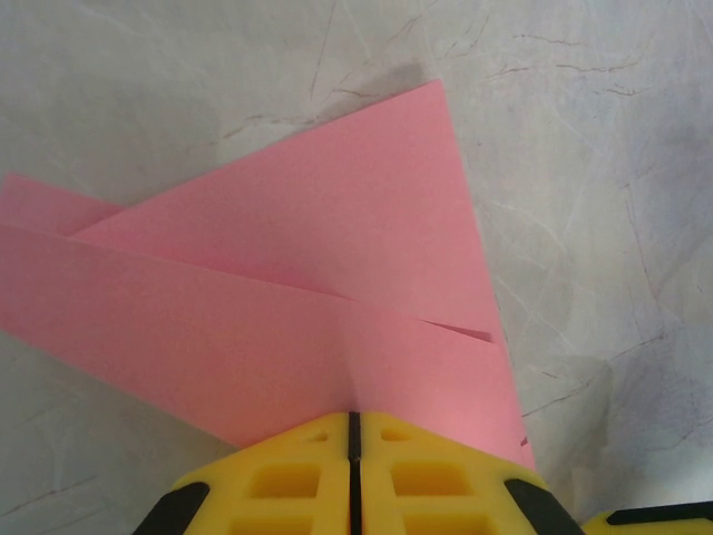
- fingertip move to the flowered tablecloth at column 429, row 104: No flowered tablecloth in this image.
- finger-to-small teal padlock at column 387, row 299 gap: No small teal padlock in this image.
- paper pixel: column 334, row 256
